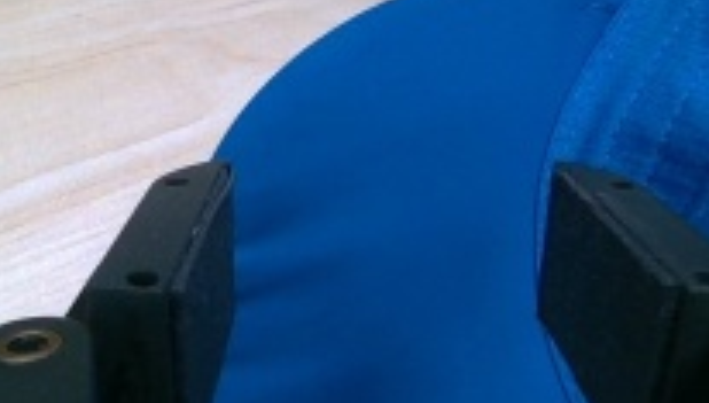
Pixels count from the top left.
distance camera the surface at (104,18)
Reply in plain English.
The surface at (104,18) has a depth from the camera of 0.190 metres.
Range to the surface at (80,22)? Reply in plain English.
The surface at (80,22) appears at a camera distance of 0.189 metres.
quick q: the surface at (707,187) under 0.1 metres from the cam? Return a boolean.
false
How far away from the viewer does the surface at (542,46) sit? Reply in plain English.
The distance from the camera to the surface at (542,46) is 0.143 metres.
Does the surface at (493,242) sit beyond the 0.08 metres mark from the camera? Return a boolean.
true
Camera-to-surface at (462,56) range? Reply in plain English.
From the lens, the surface at (462,56) is about 0.138 metres away.
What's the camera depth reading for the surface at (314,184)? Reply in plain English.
Looking through the camera, the surface at (314,184) is about 0.133 metres away.
